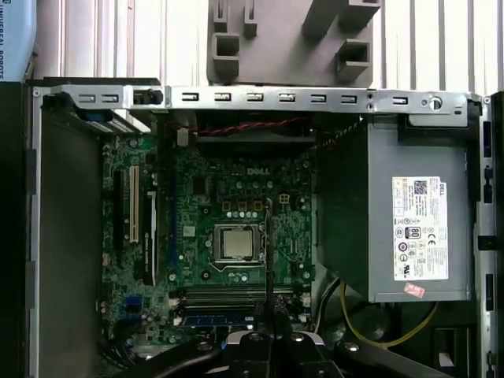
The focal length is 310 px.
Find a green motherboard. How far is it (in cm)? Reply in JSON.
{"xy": [187, 236], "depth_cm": 36.5}
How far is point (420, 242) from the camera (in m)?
0.233
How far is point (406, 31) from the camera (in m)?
0.398
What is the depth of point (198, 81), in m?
0.382
